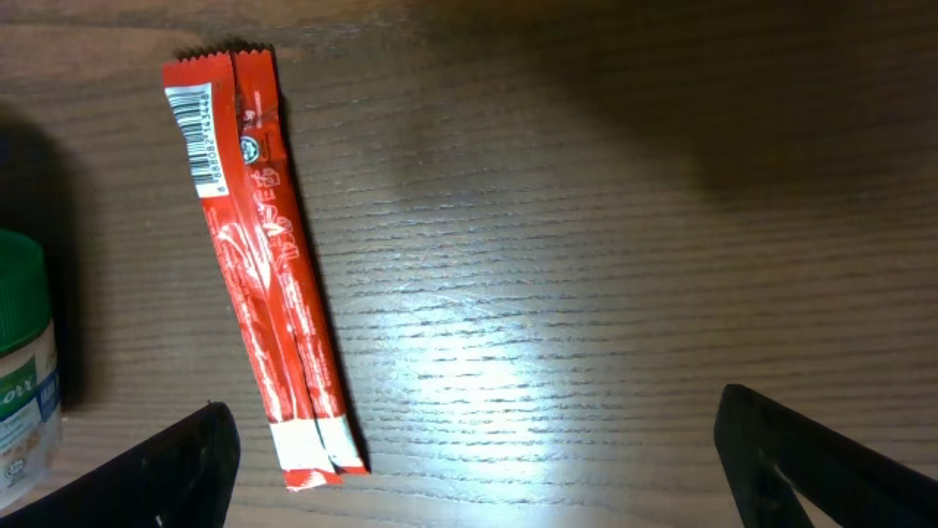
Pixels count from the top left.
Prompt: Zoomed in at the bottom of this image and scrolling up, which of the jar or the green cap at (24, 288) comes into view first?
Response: the jar

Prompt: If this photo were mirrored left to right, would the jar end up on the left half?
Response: no

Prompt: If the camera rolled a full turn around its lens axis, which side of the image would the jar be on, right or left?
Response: left

